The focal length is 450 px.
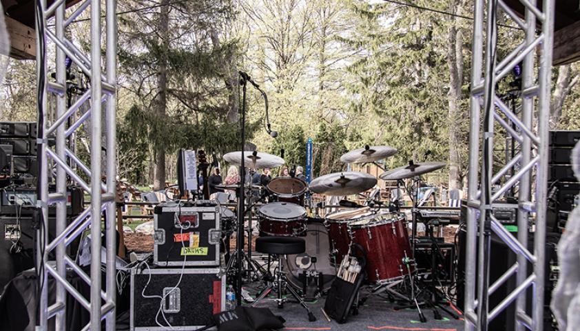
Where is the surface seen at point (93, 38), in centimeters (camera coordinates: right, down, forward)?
(-111, -72, 255)

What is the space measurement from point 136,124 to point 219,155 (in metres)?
2.26

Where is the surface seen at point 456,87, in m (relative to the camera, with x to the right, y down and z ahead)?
(5.57, -2.59, 15.16)

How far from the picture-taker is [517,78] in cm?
381

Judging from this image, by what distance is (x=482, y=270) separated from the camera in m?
2.45

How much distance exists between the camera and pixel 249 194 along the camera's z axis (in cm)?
546

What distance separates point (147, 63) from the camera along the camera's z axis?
37.4ft

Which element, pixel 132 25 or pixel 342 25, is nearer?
pixel 132 25

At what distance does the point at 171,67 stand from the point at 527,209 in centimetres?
1037

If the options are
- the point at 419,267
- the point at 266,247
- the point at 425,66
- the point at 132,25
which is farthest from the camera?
the point at 425,66

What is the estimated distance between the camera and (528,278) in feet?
8.35

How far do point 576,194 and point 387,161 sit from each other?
14289mm

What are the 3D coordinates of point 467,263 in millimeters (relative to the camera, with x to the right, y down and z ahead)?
(1028, 565, 2625)

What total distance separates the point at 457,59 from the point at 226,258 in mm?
12629

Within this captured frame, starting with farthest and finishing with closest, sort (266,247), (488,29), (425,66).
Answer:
(425,66) > (266,247) > (488,29)

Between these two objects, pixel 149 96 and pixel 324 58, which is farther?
pixel 324 58

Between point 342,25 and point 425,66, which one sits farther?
point 342,25

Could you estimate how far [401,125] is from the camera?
54.0ft

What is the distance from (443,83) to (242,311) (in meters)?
14.3

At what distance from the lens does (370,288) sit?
550 cm

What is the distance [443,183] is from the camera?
19.6m

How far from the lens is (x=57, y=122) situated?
8.38 feet

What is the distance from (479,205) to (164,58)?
1031 centimetres
